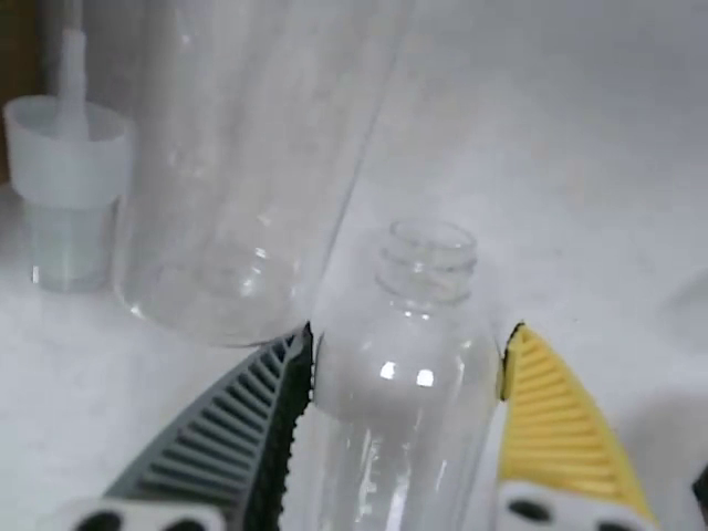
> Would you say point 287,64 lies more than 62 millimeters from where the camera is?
Yes
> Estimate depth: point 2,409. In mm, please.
It's about 170 millimeters away.
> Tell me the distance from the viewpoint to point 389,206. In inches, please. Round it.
About 5 inches from the camera.
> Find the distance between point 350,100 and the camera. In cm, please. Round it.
About 12 centimeters from the camera.
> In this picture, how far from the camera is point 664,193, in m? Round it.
The camera is 0.12 meters from point 664,193.
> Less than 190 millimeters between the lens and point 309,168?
Yes
